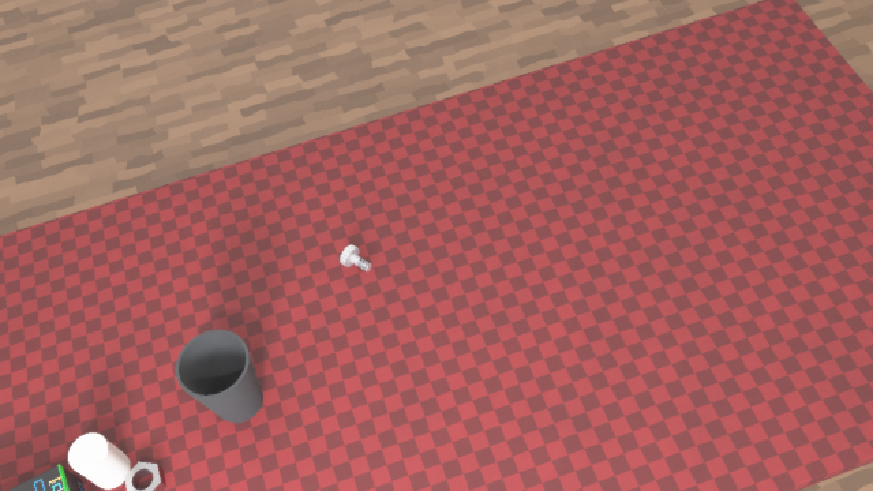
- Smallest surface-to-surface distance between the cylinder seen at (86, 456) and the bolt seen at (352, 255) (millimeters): 289 mm
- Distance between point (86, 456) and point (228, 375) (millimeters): 149 mm
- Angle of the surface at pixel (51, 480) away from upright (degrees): 90°
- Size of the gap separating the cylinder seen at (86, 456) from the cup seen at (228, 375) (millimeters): 88 mm
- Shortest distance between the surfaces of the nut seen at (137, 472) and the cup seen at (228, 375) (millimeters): 70 mm
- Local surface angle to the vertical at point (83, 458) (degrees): 90°
